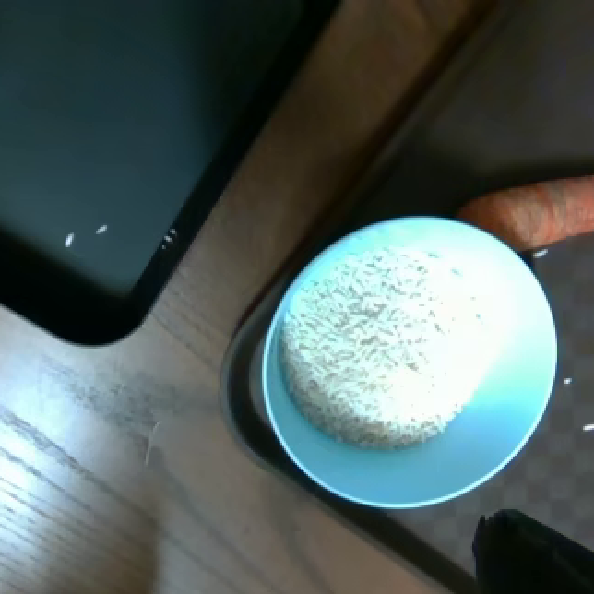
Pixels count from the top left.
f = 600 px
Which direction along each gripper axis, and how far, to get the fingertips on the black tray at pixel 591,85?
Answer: The black tray at pixel 591,85 is 16.8 cm to the right, 5.5 cm up and 21.7 cm forward.
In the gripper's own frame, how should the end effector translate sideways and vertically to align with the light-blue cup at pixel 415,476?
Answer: The sideways and vertical offset from the gripper's axis to the light-blue cup at pixel 415,476 is 8.8 cm to the right and 10.0 cm down.
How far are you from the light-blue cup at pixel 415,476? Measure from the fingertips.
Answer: About 19.2 cm from the light-blue cup.
